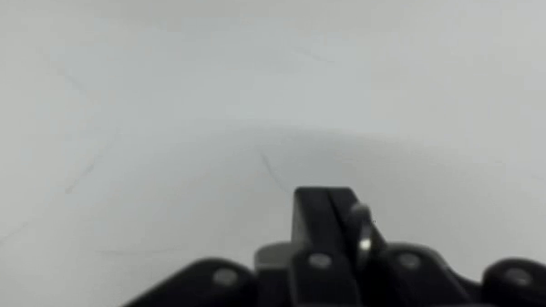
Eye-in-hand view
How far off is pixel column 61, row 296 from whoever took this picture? Approx. 23.7 centimeters.
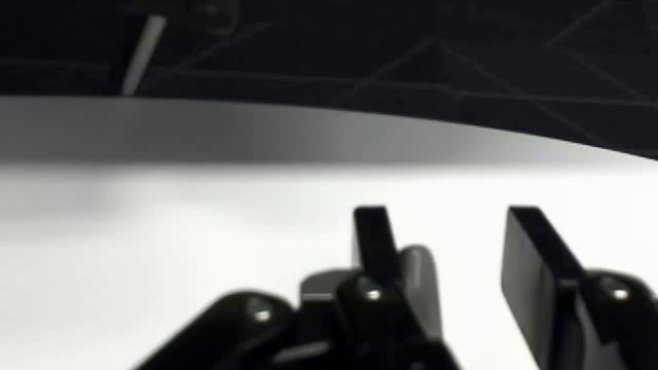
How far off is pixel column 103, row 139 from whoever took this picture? Approx. 20.6 centimeters.
